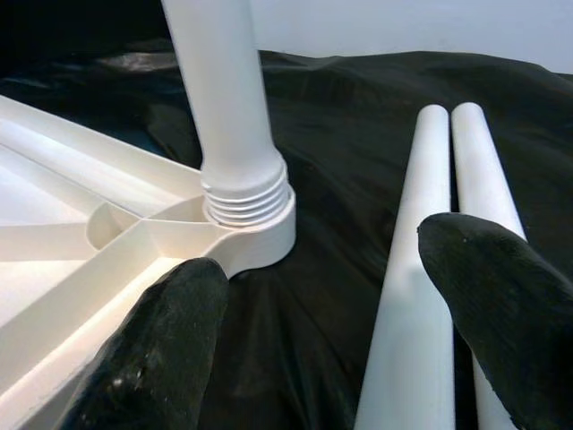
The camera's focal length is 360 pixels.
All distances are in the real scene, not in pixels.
Euclidean distance point (525, 410) to point (159, 398) = 2.5 in
distance from camera to point (446, 98) = 15.4 in
measured depth of point (432, 259) = 3.8 in
point (525, 410) depth estimate = 2.6 in
camera range to point (99, 307) = 6.8 in
depth reading for point (159, 398) = 2.4 in
measured depth of point (362, 105) = 16.2 in
point (160, 126) depth = 13.8 in
